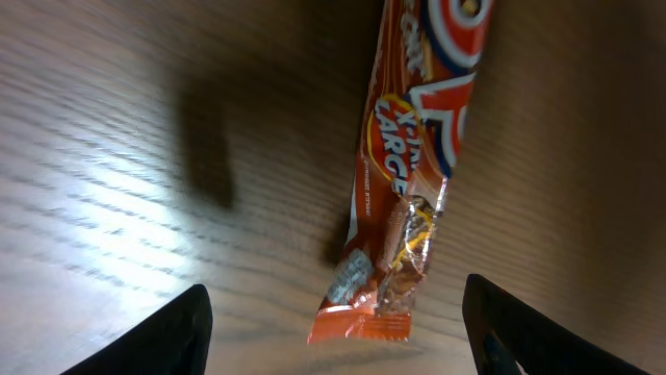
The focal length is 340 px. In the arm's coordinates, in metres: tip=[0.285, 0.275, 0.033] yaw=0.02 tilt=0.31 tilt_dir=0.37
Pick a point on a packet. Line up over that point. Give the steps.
Packet: pixel (433, 29)
Spot straight below the gripper: (299, 240)
Offset right in the image ≈ 0.030 m
Offset up in the image ≈ 0.074 m
Image right, in the arm's axes = (cos(yaw), sin(yaw)) = (cos(0.02), sin(0.02)) = (1.000, 0.020)
Image up, in the arm's axes = (-sin(yaw), cos(yaw)) = (-0.020, 1.000)
Move = offset right · image right + offset up · image up = 0.030 · (1.000, 0.020) + 0.074 · (-0.020, 1.000) = (0.029, 0.075) m
New position = tip + move = (0.285, 0.275) + (0.029, 0.075) = (0.314, 0.350) m
Length of the move = √(0.029² + 0.075²) = 0.080 m
Lined up before the move (within 0.02 m)? 0.080 ≥ 0.02, so no
